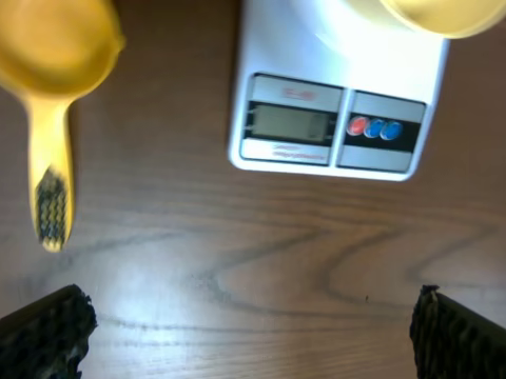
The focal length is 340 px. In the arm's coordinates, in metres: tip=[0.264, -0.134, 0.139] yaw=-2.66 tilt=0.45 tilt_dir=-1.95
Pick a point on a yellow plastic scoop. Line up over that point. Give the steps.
Yellow plastic scoop: pixel (50, 116)
Where the gripper would land: (179, 203)
Gap right in the picture ~ -0.068 m
Gap up in the picture ~ 0.056 m
Picture right, in the arm's axes = (cos(yaw), sin(yaw)) = (cos(-2.66), sin(-2.66)) = (-0.886, -0.463)
Picture up, in the arm's axes = (-sin(yaw), cos(yaw)) = (0.463, -0.886)
Move = gap right * picture right + gap up * picture up = -0.068 * (-0.886, -0.463) + 0.056 * (0.463, -0.886) = (0.086, -0.018) m
Goal = tip + move = (0.264, -0.134) + (0.086, -0.018) = (0.350, -0.152) m
Length of the move = sqrt(0.086**2 + (-0.018)**2) = 0.088 m
Lined up to begin with (within 0.02 m)? 0.088 >= 0.02, so no
